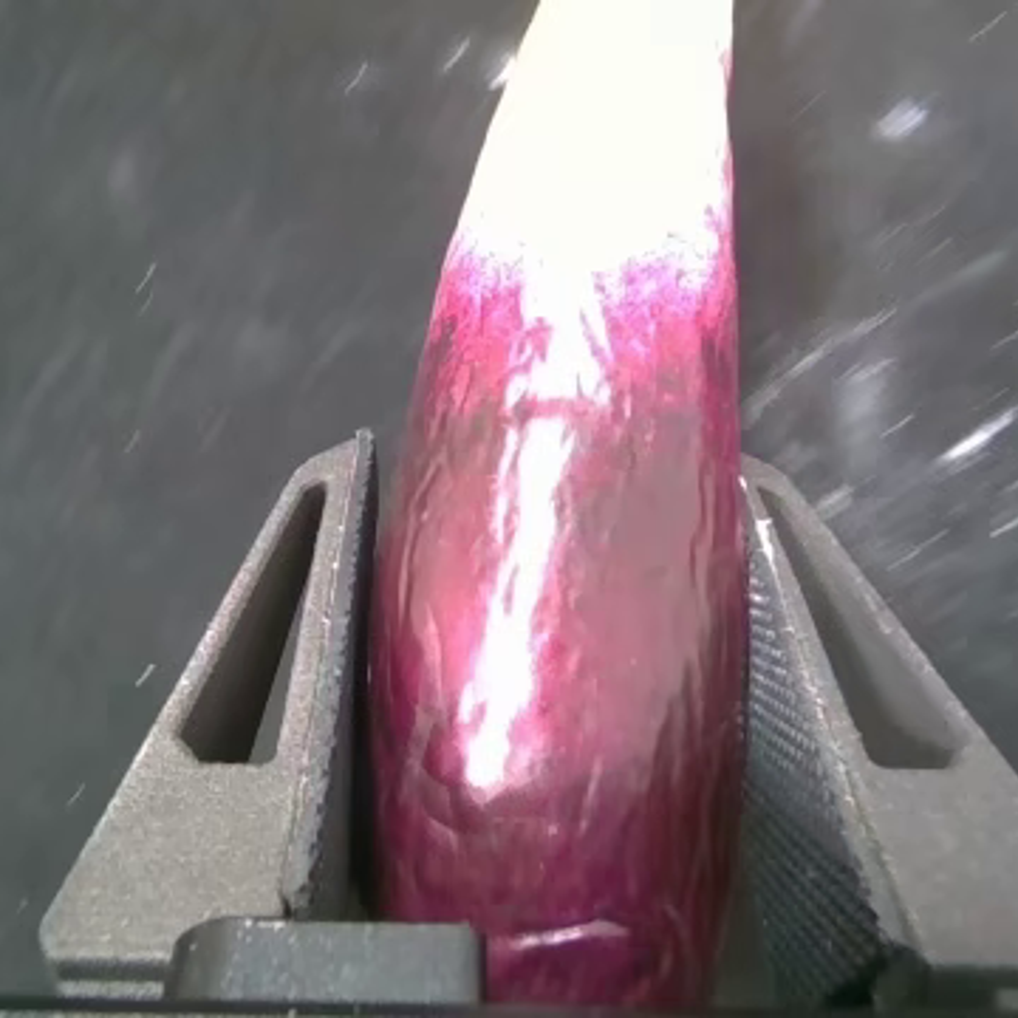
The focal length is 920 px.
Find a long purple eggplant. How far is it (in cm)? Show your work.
Pixel: (561, 561)
Edges: (394, 503), (736, 503)
Size in pixels = 736 - 394 = 342 px
Physical size: about 3.8 cm
Depth = focal length * physical size / size in pixels = 920 * 3.8 / 342 = 10.2 cm
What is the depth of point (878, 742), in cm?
8.7
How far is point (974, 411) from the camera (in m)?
0.15
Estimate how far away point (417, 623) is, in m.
0.10
